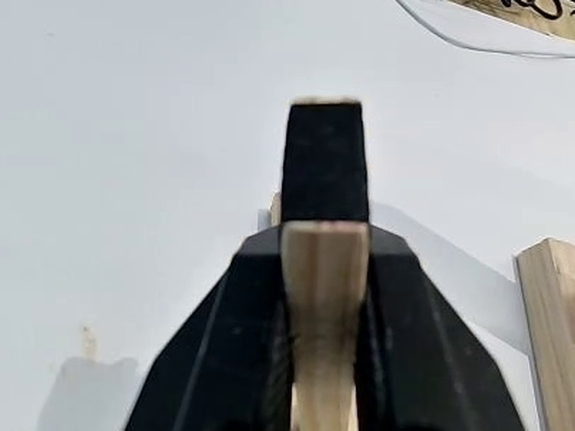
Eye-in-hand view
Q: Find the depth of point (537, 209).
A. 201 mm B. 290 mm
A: B.
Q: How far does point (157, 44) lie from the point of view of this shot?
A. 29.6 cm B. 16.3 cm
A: A.
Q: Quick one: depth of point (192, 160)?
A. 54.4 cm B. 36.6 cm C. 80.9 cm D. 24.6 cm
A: D.
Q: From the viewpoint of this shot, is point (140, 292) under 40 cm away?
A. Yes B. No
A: A.
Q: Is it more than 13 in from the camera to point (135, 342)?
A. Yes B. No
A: B.
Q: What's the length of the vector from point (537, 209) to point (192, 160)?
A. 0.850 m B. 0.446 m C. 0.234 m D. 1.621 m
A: C.
